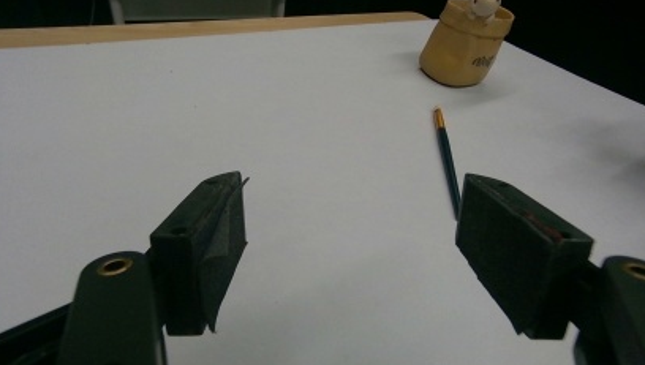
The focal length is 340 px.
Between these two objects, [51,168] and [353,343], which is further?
[51,168]

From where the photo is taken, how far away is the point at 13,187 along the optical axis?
0.638 feet

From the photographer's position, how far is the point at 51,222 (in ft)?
0.600

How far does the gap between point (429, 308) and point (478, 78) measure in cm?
31.1

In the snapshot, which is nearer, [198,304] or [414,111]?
[198,304]

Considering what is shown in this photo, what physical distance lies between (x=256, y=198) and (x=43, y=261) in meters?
0.114

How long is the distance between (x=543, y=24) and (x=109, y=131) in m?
0.739

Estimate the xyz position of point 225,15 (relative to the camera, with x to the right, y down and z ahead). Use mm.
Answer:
(-484, -834, 1688)

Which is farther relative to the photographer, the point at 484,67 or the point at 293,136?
the point at 484,67

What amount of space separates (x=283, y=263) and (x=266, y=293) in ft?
0.067

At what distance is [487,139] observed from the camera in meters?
0.328

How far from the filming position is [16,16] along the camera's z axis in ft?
4.195

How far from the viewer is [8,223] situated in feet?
0.582

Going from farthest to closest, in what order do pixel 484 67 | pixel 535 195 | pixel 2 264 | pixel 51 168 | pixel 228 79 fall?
pixel 484 67
pixel 228 79
pixel 535 195
pixel 51 168
pixel 2 264

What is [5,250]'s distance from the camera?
0.167m

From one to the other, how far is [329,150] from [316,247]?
0.095 m

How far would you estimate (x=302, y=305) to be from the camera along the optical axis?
0.174 meters

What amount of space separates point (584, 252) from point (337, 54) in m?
0.390

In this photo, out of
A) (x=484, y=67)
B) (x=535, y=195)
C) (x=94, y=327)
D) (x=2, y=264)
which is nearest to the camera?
(x=94, y=327)

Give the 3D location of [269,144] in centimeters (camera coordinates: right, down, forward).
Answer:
(-4.1, -2.9, 26.6)

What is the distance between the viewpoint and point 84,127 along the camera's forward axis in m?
0.243

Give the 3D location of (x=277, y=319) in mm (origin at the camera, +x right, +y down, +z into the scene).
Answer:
(-22, 67, 166)

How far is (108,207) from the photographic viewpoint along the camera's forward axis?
7.74 inches
